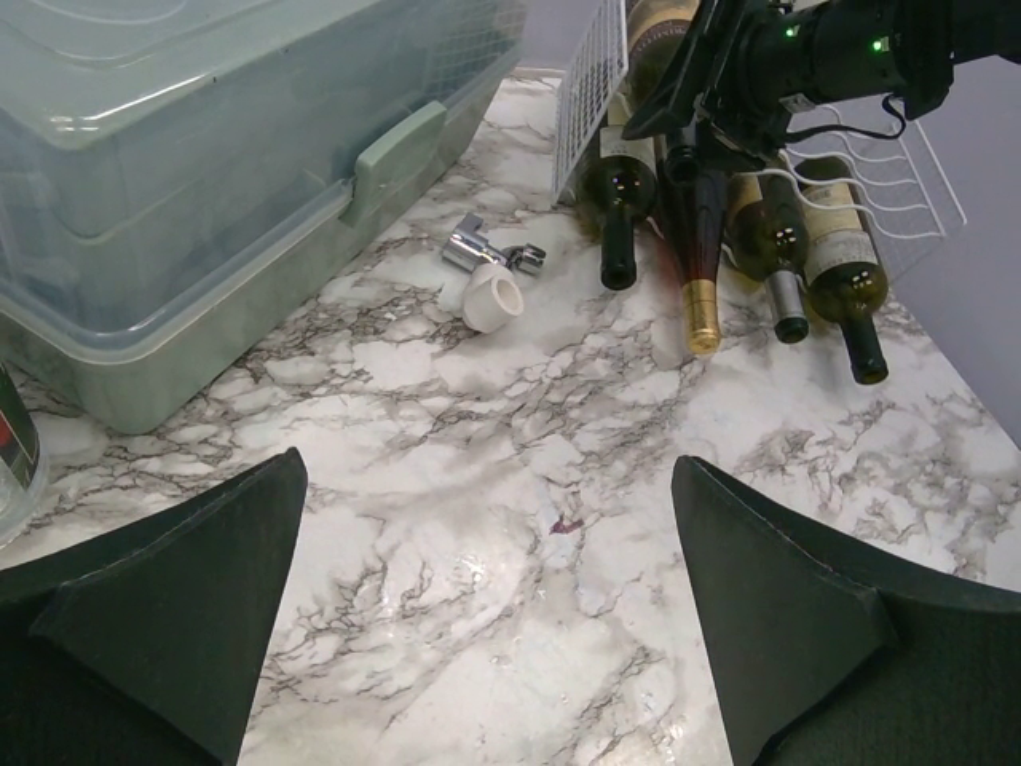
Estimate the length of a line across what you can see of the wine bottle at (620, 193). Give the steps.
True size: about 7.0 cm
Opposite edges: (576, 193), (654, 193)
Size in pixels = 654 - 576 = 78 px
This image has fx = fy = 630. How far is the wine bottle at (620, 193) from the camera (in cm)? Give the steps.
Depth = focal length * true size / size in pixels = 630 * 7.0 / 78 = 56.5 cm
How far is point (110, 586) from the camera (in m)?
0.078
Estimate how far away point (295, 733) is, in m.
0.312
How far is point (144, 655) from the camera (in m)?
0.085
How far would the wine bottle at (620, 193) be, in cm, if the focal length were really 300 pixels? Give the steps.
Depth = focal length * true size / size in pixels = 300 * 7.0 / 78 = 26.9 cm
